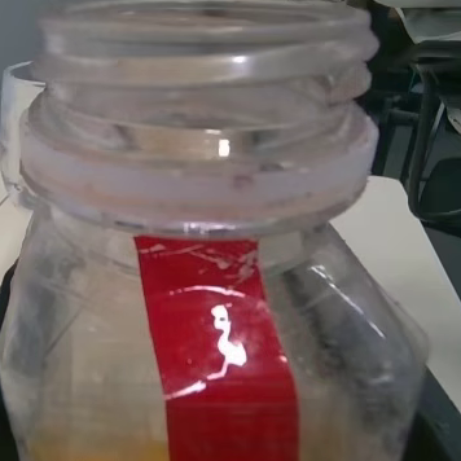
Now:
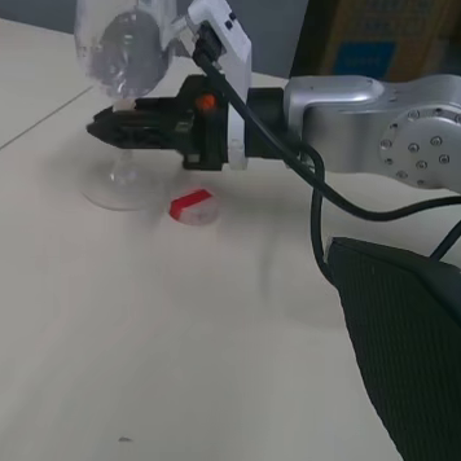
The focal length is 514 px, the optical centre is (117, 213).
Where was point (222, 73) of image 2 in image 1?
moved
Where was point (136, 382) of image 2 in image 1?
out of view
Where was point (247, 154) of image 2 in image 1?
moved
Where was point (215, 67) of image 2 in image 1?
moved
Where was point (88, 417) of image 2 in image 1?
out of view
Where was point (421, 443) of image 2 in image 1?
on the gripper
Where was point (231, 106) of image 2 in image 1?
moved
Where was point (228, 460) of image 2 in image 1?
out of view
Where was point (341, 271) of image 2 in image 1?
on the gripper
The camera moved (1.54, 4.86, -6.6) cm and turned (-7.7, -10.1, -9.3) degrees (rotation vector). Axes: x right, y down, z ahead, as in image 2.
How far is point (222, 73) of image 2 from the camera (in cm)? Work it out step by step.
Match in image 1: it moved, so can't triangulate
Depth ≈ 30.1 cm
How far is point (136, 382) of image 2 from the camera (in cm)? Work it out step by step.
Match in image 1: out of view, so can't triangulate
Depth ≈ 26.7 cm
